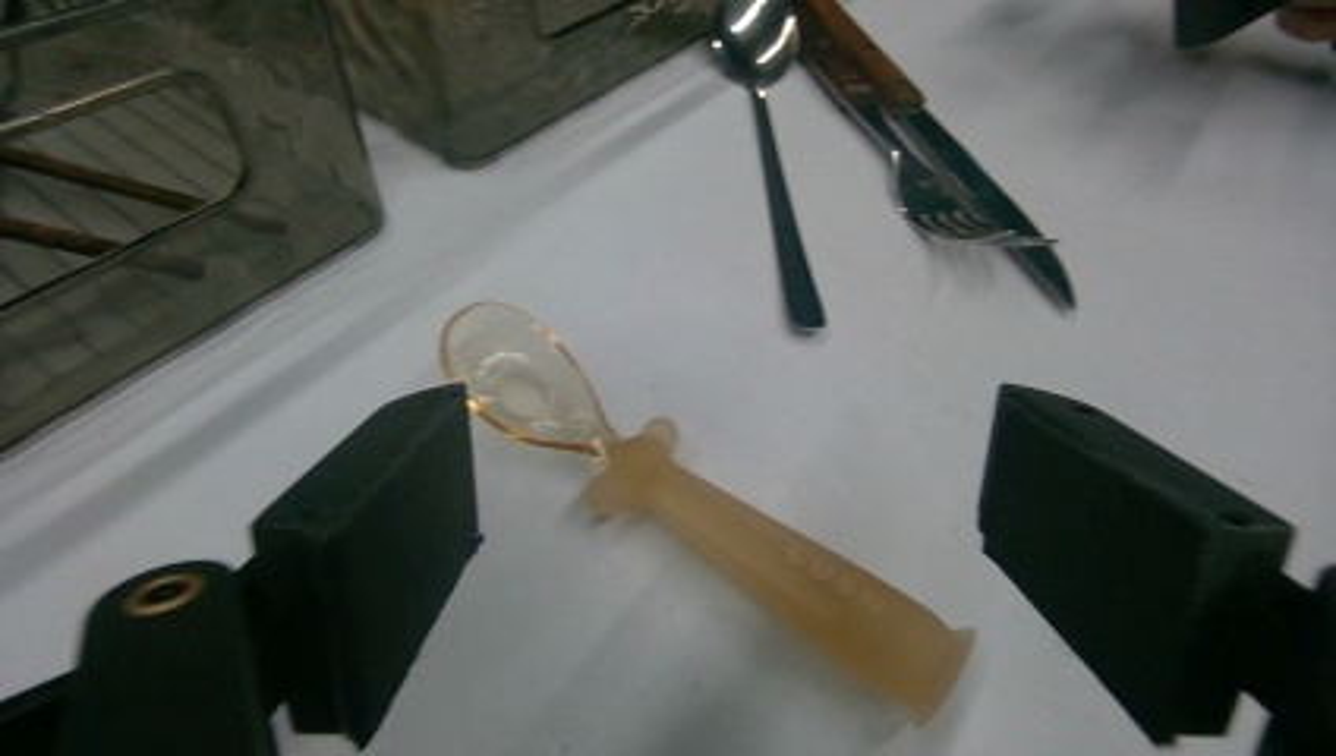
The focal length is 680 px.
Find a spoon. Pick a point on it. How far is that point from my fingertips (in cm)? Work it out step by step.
Where the fingertips would meet: at (730, 416), depth ≈ 11.2 cm
Spoon: at (855, 618), depth ≈ 12.3 cm
Forward = object depth − fingertip depth = 12.3 − 11.2 = 1.1 cm
Right of the fingertips ≈ 2.4 cm
Down from the fingertips ≈ 3.7 cm
Total distance = √(forward² + right² + down²) = √(1.1² + 2.4² + 3.7²) = 4.5 cm
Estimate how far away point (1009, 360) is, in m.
0.190
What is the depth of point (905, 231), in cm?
22.2
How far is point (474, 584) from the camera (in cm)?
14.0
